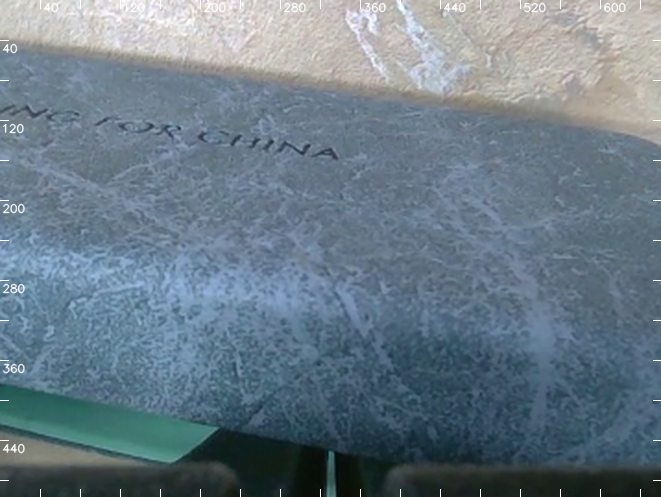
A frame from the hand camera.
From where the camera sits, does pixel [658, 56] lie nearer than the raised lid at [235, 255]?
no

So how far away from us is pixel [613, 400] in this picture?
I'd estimate 65mm.

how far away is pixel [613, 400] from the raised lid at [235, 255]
My estimate is 37mm.

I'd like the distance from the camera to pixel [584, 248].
About 76mm.

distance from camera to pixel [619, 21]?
About 129mm.

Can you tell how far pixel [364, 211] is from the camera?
It's 78mm away.

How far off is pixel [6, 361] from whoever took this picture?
Estimated at 71mm.

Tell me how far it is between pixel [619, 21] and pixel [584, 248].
Somewhere around 70mm.

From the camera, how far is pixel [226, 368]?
67mm, roughly.

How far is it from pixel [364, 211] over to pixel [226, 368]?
~23mm

